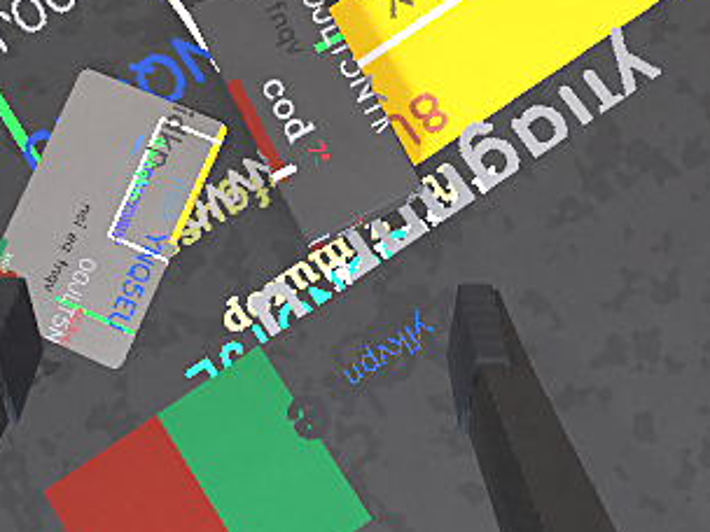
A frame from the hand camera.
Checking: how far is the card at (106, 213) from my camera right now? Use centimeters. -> About 25.9 cm
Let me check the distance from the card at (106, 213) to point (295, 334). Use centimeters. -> About 7.3 cm
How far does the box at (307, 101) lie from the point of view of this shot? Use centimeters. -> About 24.1 cm
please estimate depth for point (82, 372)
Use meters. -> About 0.256 m
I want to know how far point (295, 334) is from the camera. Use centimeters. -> About 25.5 cm
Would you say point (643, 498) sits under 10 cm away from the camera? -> No
